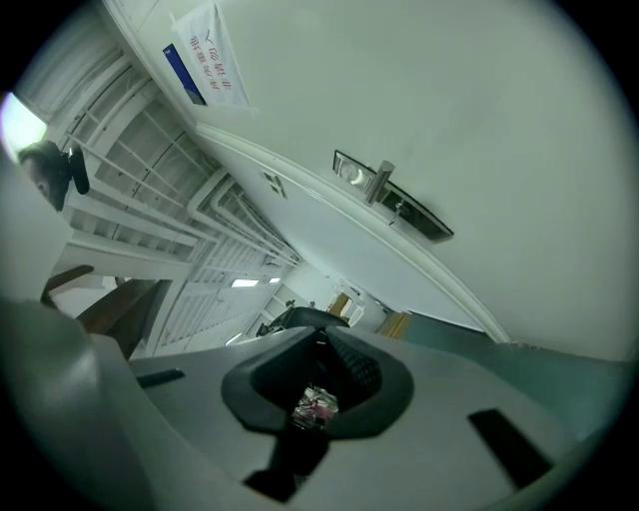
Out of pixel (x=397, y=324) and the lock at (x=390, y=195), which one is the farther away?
Pixel (x=397, y=324)
